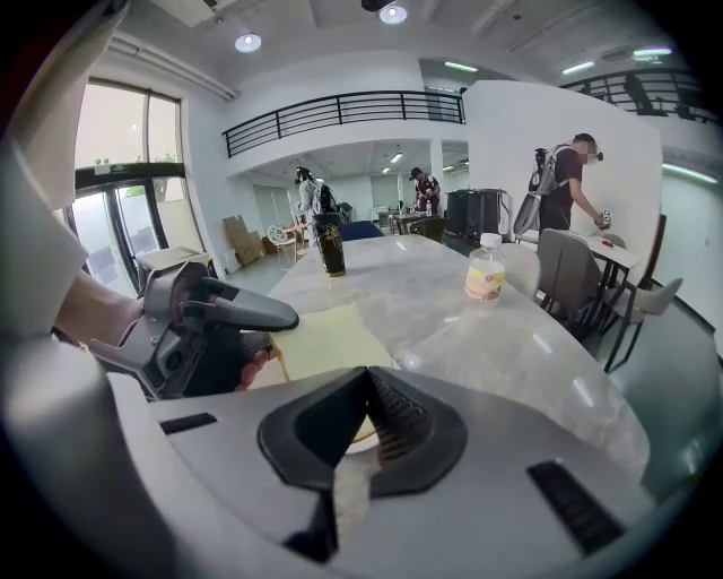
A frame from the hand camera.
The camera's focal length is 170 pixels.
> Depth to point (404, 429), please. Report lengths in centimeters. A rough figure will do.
Around 7cm.
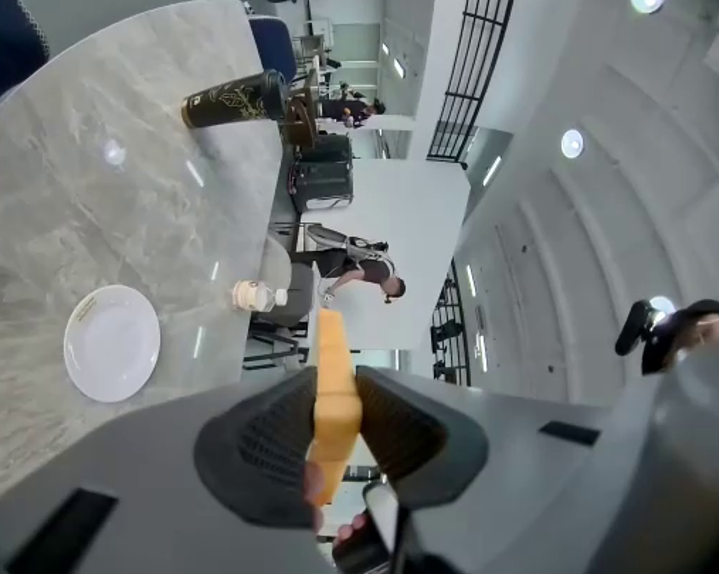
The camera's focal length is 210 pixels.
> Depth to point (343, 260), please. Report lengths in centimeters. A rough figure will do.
Around 205cm.
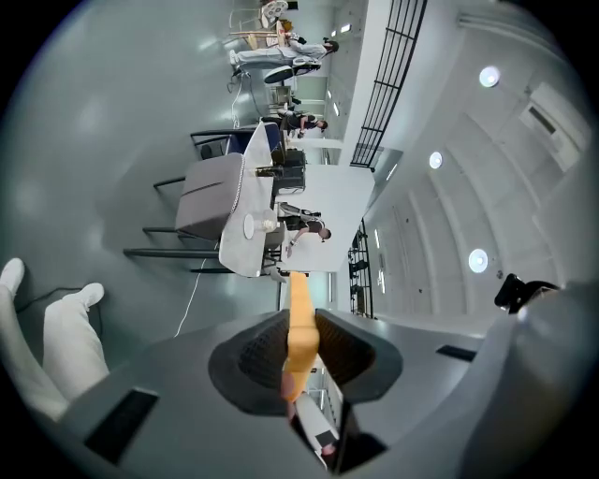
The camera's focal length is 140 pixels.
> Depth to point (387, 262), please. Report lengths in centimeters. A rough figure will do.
Around 640cm.
